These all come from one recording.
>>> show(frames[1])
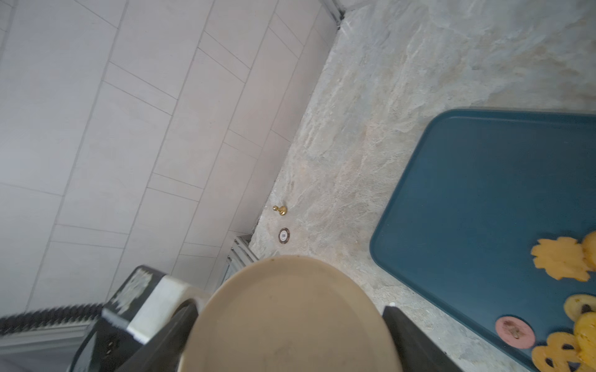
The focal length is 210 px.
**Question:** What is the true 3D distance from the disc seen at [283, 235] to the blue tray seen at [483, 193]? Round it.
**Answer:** ~0.41 meters

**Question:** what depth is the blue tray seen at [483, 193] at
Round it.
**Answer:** Its depth is about 0.29 meters.

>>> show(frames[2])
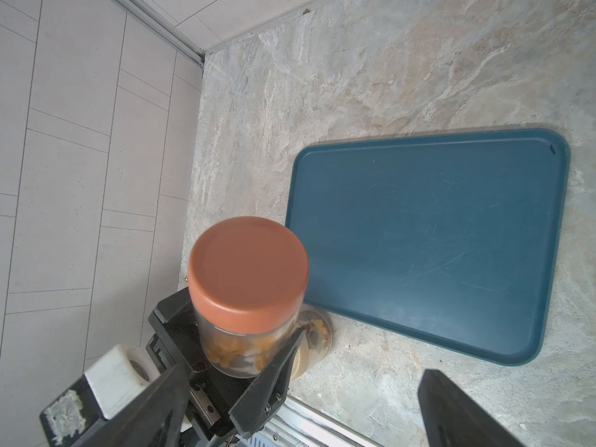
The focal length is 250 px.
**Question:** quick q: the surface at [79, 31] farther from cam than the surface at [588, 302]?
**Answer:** yes

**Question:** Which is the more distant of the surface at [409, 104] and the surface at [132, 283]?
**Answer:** The surface at [132, 283] sits farther back.

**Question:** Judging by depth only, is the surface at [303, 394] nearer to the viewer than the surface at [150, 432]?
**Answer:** no

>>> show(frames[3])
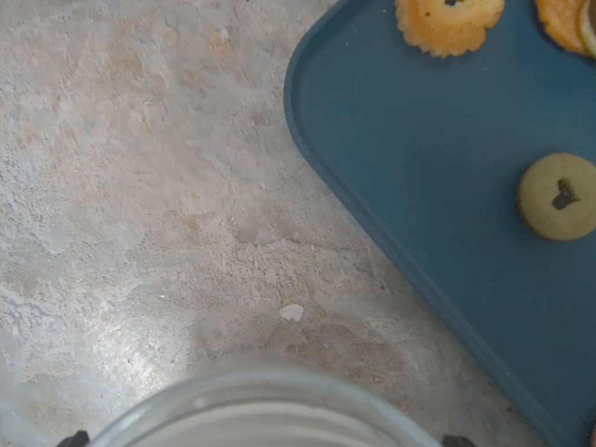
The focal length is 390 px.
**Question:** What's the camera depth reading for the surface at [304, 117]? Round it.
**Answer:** Around 0.16 meters.

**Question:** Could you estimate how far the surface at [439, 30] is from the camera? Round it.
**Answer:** It's roughly 0.16 meters from the lens.

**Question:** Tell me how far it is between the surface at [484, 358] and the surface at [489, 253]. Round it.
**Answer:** 0.04 meters

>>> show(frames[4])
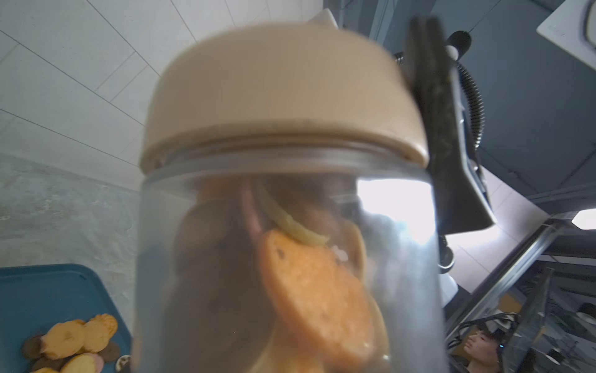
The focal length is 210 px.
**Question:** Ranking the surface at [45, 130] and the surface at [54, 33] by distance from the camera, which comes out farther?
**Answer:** The surface at [45, 130] is further away.

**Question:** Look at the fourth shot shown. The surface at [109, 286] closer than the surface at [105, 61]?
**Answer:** yes

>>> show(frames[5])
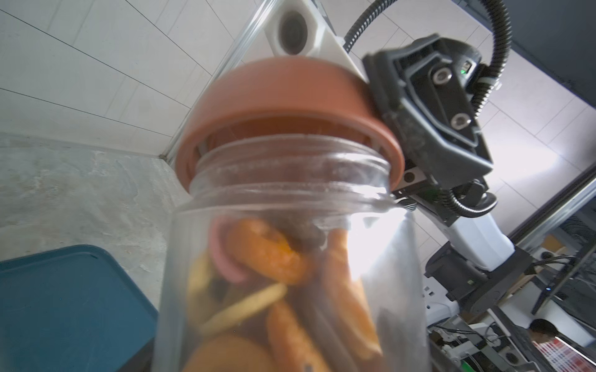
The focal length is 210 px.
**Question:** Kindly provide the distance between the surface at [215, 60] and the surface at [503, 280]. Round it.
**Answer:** Best guess: 0.86 meters.

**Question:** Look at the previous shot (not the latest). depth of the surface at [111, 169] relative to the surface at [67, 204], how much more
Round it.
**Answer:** I'd say 0.17 meters.

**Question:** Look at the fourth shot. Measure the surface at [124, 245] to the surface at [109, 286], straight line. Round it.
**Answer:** I'd say 0.12 meters.

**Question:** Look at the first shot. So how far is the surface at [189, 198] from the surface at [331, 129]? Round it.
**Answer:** Somewhere around 0.43 meters.

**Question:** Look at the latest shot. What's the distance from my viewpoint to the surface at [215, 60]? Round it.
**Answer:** That's 0.68 meters.

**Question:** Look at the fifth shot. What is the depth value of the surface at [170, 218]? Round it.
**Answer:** Maybe 0.53 meters.

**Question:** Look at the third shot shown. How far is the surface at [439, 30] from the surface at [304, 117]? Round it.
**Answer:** Estimated: 0.06 meters.

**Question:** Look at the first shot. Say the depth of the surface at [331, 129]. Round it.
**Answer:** It's about 0.53 meters away.

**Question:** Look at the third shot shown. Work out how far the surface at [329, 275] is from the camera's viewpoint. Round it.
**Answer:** It's 0.16 meters away.

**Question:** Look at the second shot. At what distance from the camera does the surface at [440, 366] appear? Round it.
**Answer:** Its depth is about 0.34 meters.

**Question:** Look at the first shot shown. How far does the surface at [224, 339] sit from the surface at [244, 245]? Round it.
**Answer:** About 0.61 meters, straight-line.

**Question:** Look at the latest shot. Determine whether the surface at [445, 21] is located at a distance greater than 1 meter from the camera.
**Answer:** no

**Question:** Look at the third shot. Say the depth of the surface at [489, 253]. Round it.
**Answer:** 0.16 meters, roughly.

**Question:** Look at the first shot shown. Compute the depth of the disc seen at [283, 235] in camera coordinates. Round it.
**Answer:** Somewhere near 0.57 meters.

